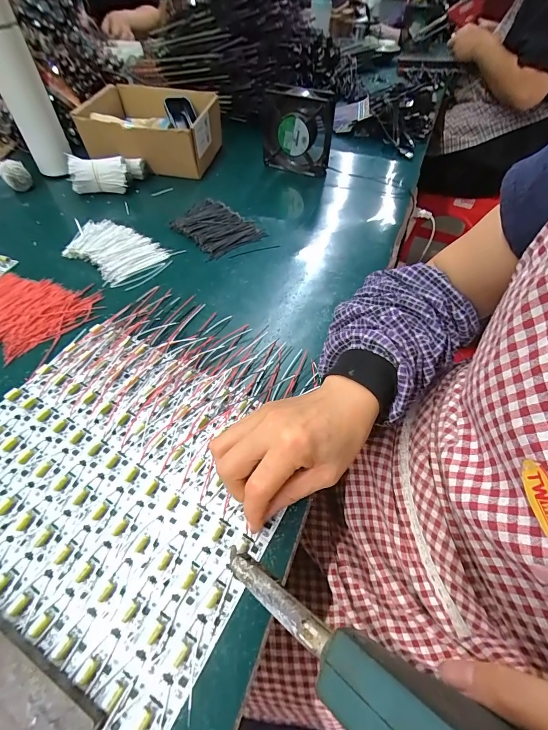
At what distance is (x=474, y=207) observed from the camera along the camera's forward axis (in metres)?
1.135

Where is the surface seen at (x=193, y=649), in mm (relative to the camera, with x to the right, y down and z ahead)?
(-53, 186, 219)

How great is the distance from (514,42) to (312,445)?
3.857 feet

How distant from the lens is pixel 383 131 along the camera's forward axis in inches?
27.84

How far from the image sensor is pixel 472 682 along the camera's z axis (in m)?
0.157

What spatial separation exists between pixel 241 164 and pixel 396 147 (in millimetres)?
317

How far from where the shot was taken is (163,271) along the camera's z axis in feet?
1.527

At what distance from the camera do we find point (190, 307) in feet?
1.384

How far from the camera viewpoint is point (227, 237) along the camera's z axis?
0.505m

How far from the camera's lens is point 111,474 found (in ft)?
0.947

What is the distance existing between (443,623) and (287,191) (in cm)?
66.9

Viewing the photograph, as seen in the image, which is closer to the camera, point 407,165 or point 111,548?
point 111,548

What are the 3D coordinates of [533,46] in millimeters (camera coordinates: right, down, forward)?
(591, -725, 763)

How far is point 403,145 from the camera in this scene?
67.9 cm

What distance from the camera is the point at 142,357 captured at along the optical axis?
0.364 m

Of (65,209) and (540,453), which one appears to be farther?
(65,209)

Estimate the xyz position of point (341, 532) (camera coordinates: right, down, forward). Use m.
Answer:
(0.072, 0.179, 0.358)

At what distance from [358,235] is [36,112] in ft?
1.932

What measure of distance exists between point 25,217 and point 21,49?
255mm

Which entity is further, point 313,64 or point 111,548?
point 313,64

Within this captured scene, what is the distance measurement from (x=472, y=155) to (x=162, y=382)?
1.143 metres

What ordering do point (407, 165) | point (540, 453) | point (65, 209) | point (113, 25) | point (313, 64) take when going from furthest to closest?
point (113, 25), point (313, 64), point (407, 165), point (65, 209), point (540, 453)

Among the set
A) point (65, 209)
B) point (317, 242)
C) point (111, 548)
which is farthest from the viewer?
point (65, 209)
